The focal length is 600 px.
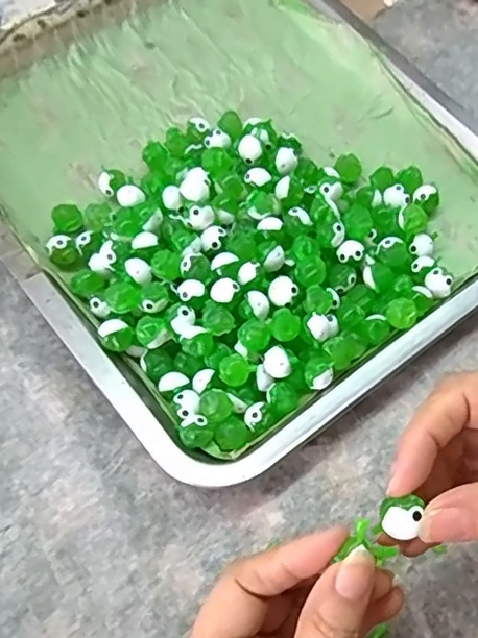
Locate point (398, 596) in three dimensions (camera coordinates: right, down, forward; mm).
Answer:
(55, 97, 191)

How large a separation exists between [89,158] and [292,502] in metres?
0.24

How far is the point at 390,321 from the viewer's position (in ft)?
0.99

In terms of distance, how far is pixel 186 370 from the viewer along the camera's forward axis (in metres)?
0.31

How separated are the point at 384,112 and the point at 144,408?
0.788 ft

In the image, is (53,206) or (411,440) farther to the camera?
(53,206)

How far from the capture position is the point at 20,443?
30.6 cm

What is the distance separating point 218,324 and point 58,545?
128 millimetres

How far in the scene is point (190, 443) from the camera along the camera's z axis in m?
0.28

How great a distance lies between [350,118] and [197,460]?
0.24 meters

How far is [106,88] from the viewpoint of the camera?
1.369 feet

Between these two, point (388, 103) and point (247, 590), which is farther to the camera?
point (388, 103)

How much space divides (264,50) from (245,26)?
2.4 centimetres

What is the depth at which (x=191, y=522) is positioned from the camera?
11.03 inches

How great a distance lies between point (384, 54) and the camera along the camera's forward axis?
39.0 centimetres

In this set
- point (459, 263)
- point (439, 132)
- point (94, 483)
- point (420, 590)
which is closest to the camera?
point (420, 590)

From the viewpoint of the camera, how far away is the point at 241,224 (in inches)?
13.33

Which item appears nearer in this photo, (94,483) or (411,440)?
(411,440)

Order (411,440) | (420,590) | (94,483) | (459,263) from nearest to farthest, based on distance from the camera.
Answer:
(411,440) → (420,590) → (94,483) → (459,263)

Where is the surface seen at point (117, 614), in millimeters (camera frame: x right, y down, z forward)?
(-55, 134, 261)

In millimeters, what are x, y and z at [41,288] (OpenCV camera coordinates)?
(-97, -12, 325)

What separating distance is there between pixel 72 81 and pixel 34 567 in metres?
0.30

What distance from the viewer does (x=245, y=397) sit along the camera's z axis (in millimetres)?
295
